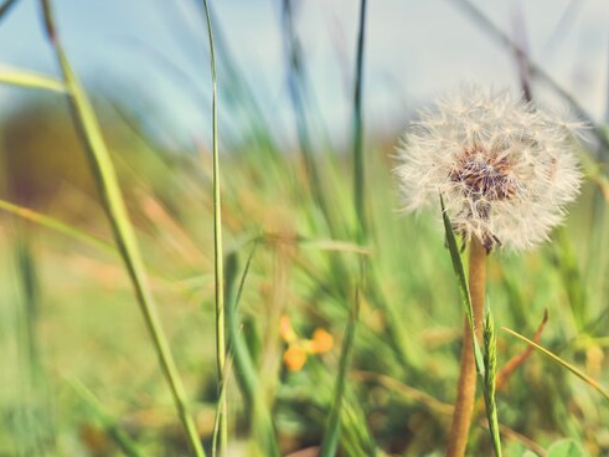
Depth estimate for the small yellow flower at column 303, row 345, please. ~345 millimetres.
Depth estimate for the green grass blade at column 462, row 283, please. ~234 millimetres.
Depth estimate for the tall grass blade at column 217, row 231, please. ~237 millimetres.
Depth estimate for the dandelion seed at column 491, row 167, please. ~248 millimetres.
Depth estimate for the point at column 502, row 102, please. ~266 millimetres.
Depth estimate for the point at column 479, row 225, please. ~240 millimetres.
